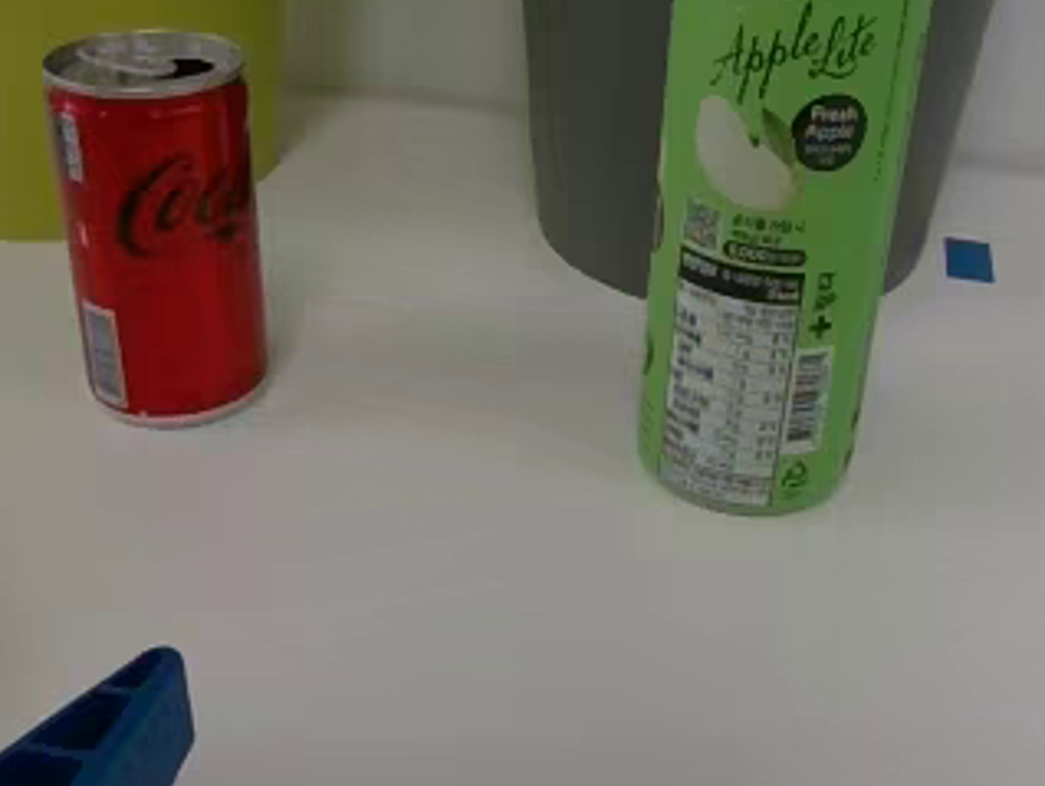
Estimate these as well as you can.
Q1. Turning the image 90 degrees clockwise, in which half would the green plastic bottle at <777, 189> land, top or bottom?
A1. bottom

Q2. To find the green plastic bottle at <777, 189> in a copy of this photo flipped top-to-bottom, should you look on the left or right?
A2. right

